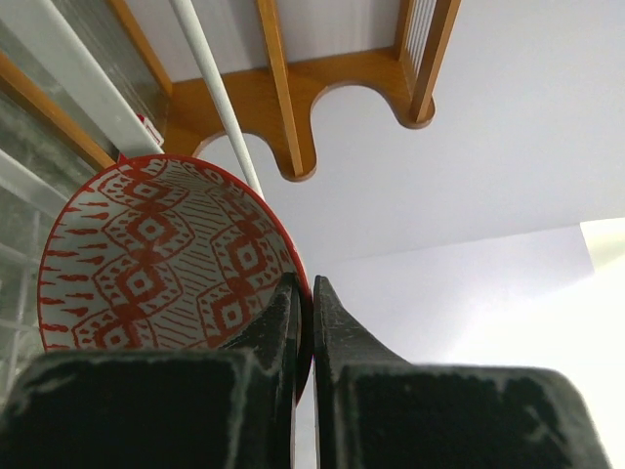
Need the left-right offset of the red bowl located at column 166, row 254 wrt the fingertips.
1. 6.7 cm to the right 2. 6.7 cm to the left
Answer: 2
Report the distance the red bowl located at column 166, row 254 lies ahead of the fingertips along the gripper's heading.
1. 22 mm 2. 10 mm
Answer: 1
